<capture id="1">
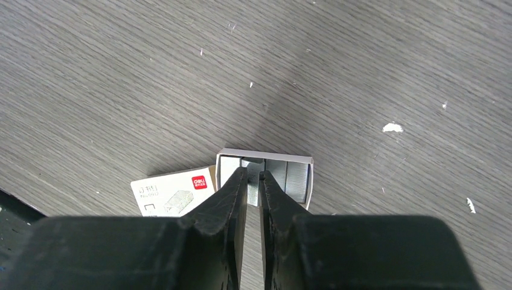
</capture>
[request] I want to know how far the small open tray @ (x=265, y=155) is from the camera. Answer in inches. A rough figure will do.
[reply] 6
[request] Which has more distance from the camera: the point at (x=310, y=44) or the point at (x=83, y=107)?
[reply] point at (x=83, y=107)
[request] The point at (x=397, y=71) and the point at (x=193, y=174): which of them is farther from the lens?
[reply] point at (x=193, y=174)
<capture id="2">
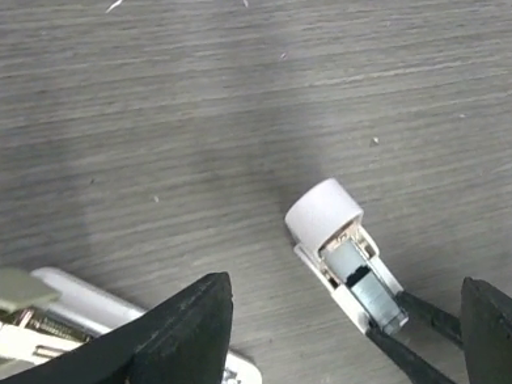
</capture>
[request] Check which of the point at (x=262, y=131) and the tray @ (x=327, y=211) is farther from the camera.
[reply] point at (x=262, y=131)
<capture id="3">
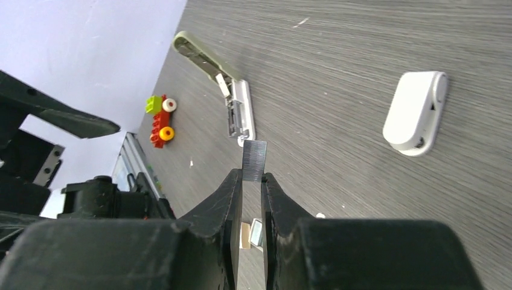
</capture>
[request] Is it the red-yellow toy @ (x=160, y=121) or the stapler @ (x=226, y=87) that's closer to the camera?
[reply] stapler
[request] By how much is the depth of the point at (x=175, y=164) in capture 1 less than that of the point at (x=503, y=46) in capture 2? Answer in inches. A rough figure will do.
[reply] 3
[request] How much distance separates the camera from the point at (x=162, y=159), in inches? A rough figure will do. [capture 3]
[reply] 23
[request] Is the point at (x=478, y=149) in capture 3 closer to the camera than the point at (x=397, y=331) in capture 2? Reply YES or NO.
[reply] YES
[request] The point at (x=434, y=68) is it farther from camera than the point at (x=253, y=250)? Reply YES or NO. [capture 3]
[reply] NO
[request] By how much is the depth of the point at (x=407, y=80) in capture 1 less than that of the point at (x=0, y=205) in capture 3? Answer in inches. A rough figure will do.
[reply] 4
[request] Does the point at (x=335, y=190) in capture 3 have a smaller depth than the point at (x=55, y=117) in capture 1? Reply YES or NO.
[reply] NO
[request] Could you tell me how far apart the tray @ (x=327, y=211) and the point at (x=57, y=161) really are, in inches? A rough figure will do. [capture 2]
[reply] 4
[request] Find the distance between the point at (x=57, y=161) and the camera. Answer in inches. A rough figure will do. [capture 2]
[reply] 9
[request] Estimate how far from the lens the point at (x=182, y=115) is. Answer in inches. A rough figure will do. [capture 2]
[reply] 9
